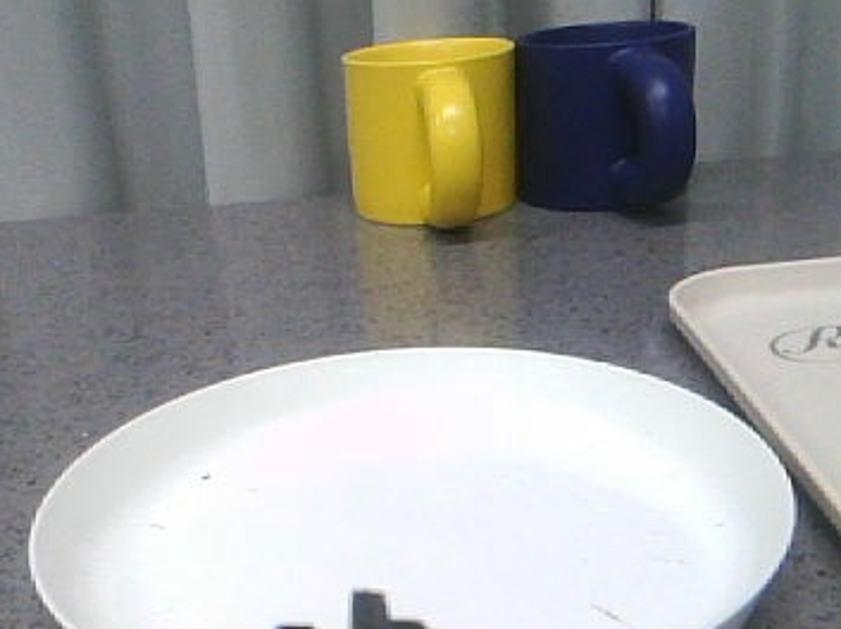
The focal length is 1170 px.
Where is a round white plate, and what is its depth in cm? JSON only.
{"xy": [415, 527], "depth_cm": 31.1}
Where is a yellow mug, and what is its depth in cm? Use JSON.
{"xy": [430, 134], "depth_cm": 54.7}
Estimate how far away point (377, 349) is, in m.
0.444
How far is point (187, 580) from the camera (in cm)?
29.6
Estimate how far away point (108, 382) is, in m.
0.433
